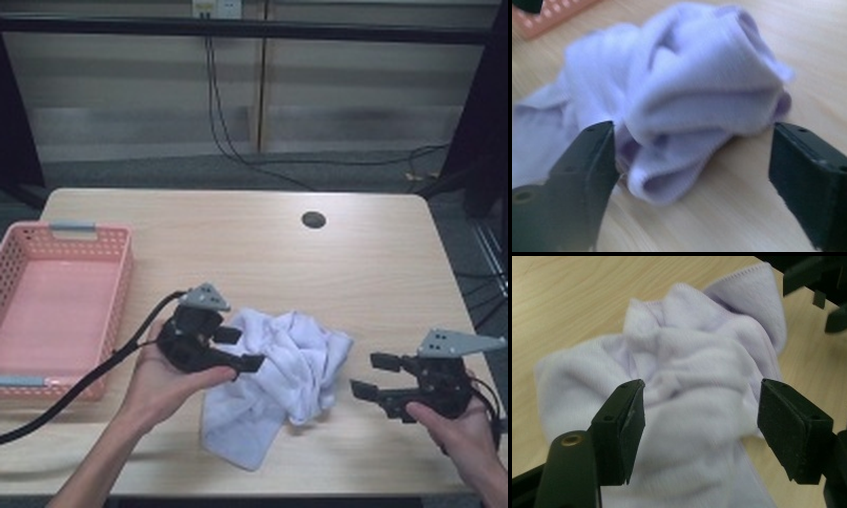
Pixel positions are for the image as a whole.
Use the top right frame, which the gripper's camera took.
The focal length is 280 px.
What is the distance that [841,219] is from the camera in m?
0.071

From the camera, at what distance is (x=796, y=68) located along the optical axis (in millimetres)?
249

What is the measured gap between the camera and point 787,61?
257 millimetres

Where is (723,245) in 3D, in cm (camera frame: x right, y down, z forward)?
(2.6, 7.1, 16.7)

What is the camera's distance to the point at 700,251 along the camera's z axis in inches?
6.60

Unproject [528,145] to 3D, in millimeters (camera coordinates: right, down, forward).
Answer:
(-139, 18, 250)

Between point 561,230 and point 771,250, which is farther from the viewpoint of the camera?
point 771,250

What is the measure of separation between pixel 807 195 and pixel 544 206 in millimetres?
69

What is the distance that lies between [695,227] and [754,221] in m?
0.036

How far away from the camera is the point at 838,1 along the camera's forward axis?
0.298 metres

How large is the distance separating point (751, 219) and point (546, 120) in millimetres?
208

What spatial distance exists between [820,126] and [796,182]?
0.460 ft

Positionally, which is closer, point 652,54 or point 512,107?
point 652,54

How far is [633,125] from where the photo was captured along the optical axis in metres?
0.170

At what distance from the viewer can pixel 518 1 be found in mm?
168

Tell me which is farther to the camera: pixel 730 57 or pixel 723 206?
pixel 723 206

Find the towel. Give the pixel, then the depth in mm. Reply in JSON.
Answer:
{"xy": [666, 90], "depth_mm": 162}

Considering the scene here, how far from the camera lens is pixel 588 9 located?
412 millimetres
